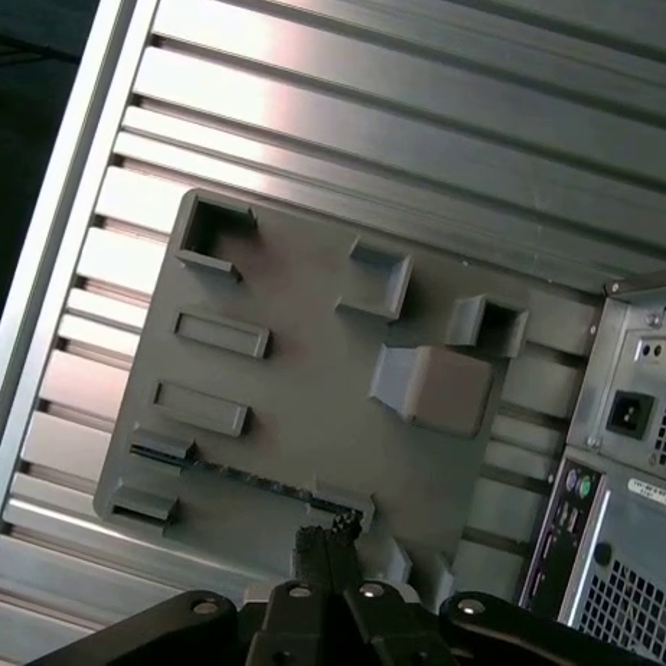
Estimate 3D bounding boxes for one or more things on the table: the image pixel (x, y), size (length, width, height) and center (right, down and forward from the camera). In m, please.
gray plastic fixture board: [293, 368], [0.214, 0.209, 0.145], [-0.009, 0.038, 0.276] m

